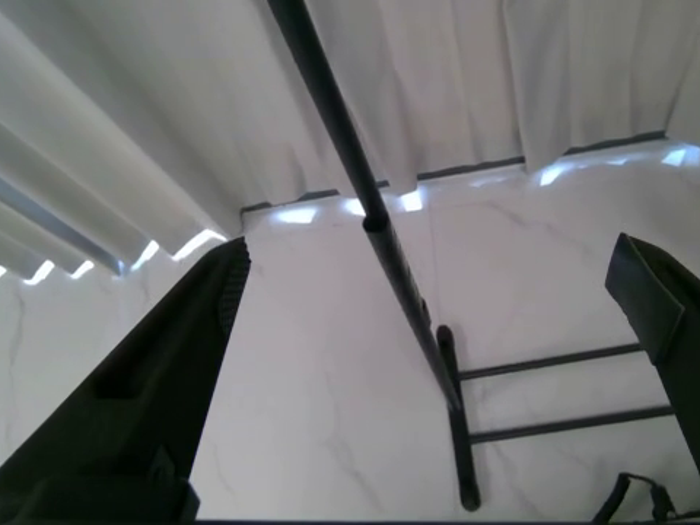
- Estimate the distance from the camera to the spot at [423, 34].
a) 35 cm b) 20 cm c) 111 cm d) 63 cm
- c)
- depth check: the spot at [537, 82] vs the spot at [10, 188], which is farther
a) the spot at [10, 188] b) the spot at [537, 82]
- a)
- Depth reading at the spot at [426, 48]?
a) 115 cm b) 182 cm c) 289 cm d) 72 cm
- a)
- Estimate how far from the lens the spot at [422, 124] is.
a) 69 cm b) 36 cm c) 131 cm d) 19 cm
- c)
- Where along the depth axis is the spot at [468, 327], counting from the camera?
a) 116 cm b) 193 cm
- a)
